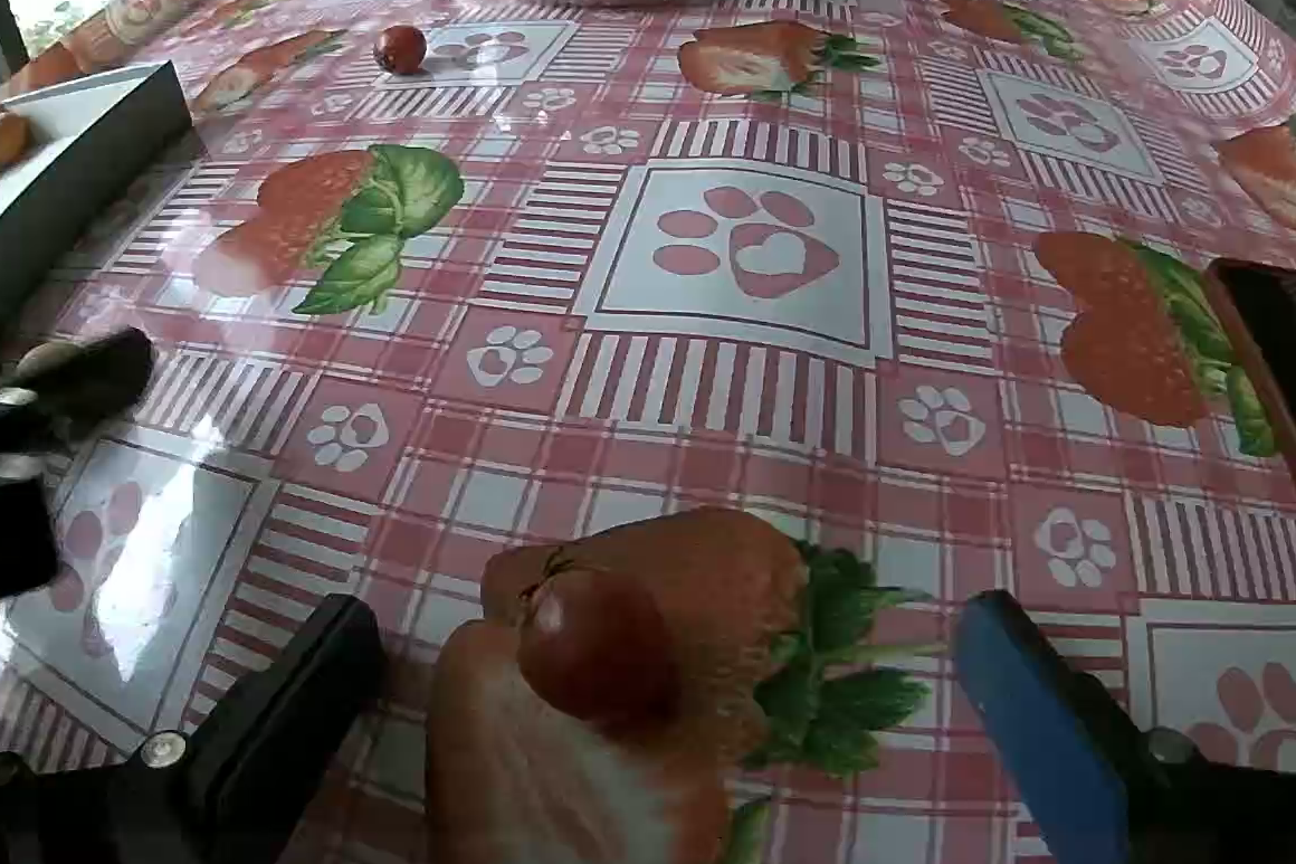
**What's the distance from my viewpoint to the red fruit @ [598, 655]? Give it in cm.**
Approximately 9 centimeters

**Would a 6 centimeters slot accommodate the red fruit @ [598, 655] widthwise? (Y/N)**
Y

